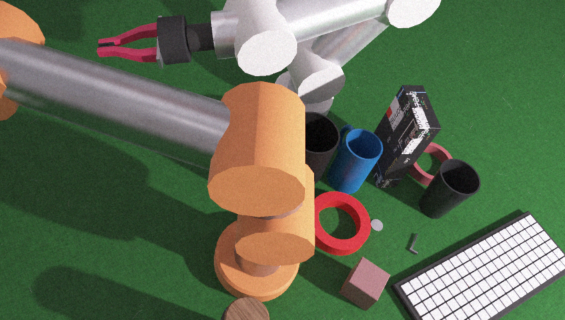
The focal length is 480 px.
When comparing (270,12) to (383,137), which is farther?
(383,137)

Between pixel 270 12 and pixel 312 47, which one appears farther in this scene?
pixel 312 47

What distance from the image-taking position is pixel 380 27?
2.721ft

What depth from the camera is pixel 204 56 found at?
1019 mm

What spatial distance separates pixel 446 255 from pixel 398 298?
0.13 metres

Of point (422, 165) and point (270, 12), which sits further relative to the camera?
point (422, 165)

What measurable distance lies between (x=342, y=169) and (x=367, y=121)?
207 millimetres

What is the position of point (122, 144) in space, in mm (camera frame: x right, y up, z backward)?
(-284, 28, -854)

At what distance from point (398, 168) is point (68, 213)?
0.56 meters

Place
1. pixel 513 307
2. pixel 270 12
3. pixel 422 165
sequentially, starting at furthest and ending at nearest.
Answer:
pixel 422 165
pixel 513 307
pixel 270 12

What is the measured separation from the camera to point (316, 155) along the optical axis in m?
0.80

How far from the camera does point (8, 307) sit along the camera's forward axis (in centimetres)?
66.6

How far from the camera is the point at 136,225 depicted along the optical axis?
0.77m

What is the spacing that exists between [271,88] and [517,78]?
92.3 cm

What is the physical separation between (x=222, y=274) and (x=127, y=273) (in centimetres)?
14.3

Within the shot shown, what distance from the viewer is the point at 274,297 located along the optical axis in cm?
74.5

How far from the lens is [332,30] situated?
774 millimetres

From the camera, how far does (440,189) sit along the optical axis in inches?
32.95

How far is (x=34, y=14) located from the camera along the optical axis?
98.4cm

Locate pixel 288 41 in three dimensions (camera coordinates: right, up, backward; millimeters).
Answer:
(9, 177, -716)

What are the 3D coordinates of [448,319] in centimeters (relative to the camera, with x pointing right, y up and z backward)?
(26.9, -25.7, -77.9)

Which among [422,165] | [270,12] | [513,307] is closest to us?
[270,12]

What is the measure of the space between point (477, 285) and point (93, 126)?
0.67 meters
